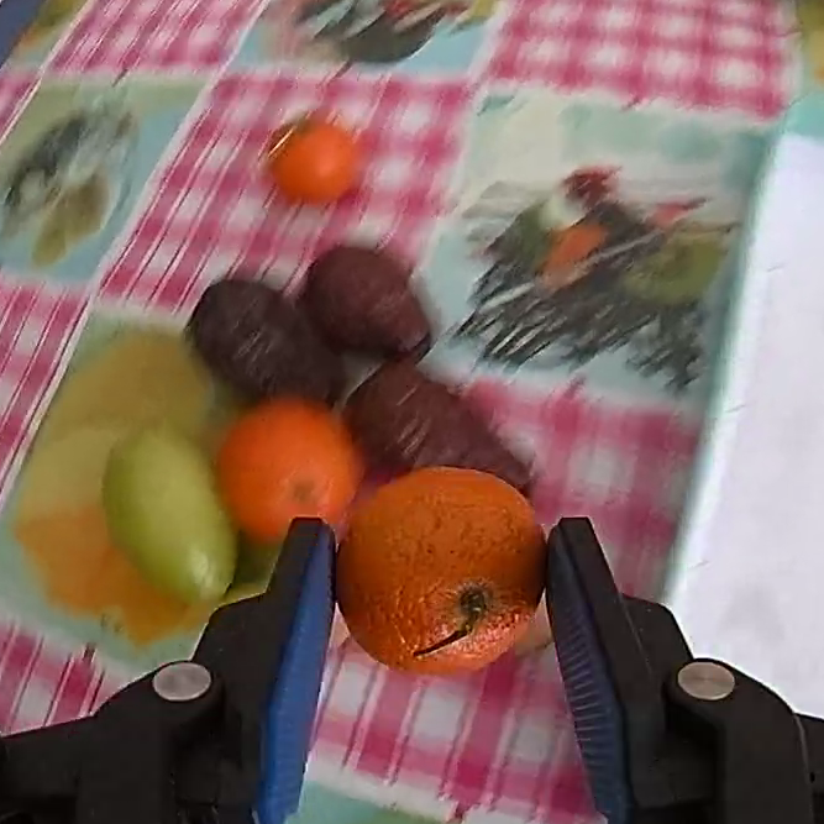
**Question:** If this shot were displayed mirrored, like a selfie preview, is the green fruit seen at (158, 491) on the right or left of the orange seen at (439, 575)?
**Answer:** Right.

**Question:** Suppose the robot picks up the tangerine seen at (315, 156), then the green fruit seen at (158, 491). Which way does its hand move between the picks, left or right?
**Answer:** Left.

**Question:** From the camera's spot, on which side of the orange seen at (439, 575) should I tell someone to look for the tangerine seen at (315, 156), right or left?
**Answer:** Left.

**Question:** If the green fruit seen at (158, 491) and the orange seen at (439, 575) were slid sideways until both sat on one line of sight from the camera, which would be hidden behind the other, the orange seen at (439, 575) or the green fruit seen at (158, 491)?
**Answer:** The green fruit.

